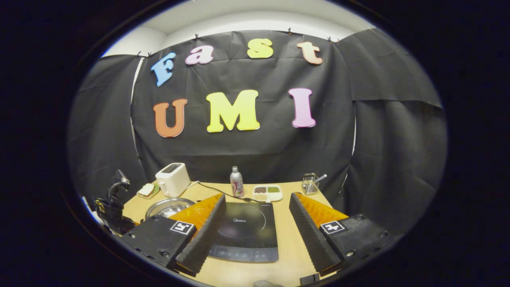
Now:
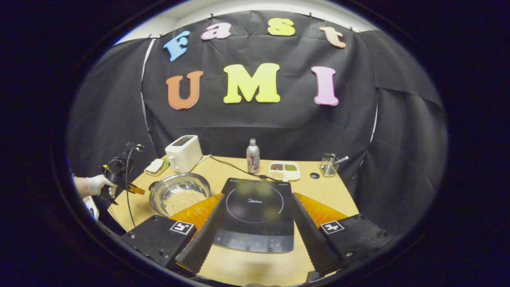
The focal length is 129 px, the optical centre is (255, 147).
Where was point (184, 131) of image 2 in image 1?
[172, 158]
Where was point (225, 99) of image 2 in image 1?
[208, 129]
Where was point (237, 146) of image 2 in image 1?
[222, 173]
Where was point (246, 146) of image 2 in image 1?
[229, 173]
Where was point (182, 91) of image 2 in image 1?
[169, 119]
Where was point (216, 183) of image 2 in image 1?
hidden
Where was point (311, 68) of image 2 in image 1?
[288, 91]
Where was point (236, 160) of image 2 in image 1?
[221, 186]
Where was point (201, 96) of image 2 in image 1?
[186, 124]
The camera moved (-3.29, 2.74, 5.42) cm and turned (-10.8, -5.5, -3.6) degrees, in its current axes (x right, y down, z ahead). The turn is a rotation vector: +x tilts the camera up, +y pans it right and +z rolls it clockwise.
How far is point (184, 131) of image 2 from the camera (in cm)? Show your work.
In image 1: (172, 158)
Lens distortion: too large to triangulate
Estimated depth ≈ 85.2 cm
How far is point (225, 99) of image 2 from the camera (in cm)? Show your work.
In image 1: (208, 129)
Lens distortion: too large to triangulate
Estimated depth ≈ 74.8 cm
